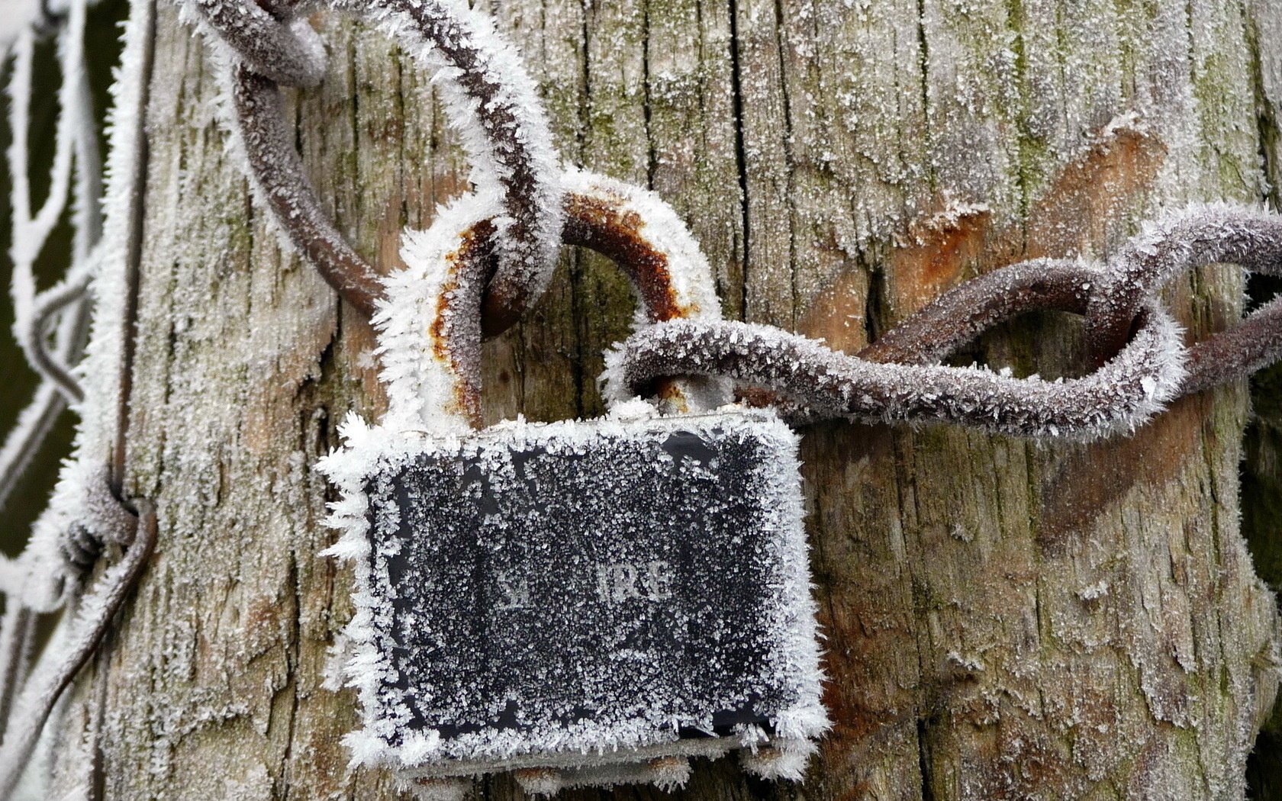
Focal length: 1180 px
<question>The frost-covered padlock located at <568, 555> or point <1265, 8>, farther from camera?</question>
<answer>point <1265, 8></answer>
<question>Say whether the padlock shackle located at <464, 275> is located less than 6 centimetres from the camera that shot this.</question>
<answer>nope</answer>
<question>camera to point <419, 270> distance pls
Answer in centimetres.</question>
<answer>about 14.4 centimetres</answer>
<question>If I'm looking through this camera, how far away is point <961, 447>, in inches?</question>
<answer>about 6.0 inches</answer>
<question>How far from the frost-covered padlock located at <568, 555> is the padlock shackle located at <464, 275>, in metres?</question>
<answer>about 0.038 metres</answer>
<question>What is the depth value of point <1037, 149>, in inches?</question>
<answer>about 6.2 inches</answer>
